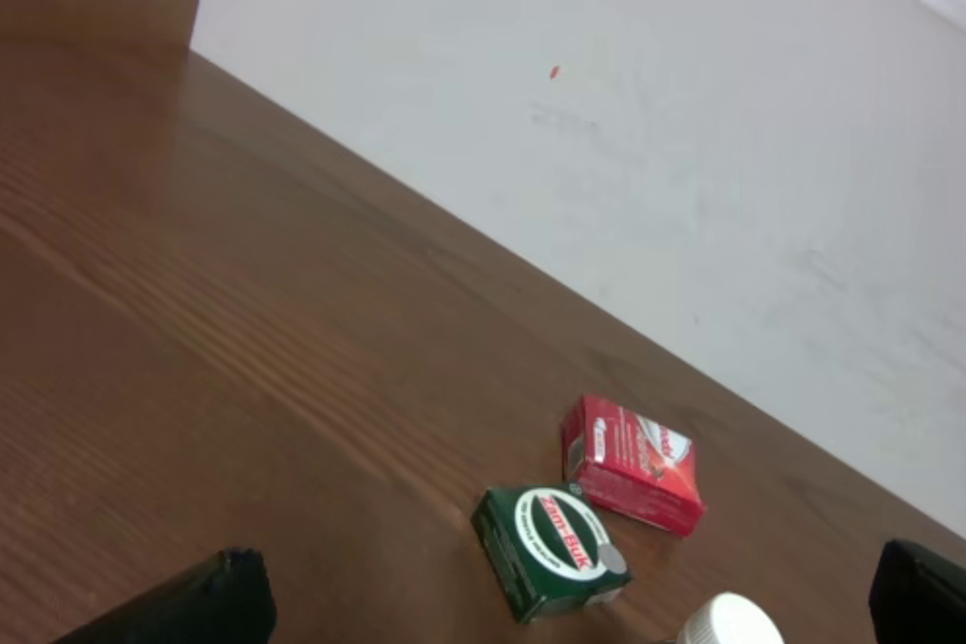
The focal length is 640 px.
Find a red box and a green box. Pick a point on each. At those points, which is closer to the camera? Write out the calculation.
Red box: pixel (627, 457), depth: about 38.4 cm
Green box: pixel (559, 564), depth: about 30.1 cm
Comparison: 30.1 < 38.4
Answer: green box
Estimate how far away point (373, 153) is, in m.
0.640
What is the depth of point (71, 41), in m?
0.540
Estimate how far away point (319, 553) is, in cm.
27.6
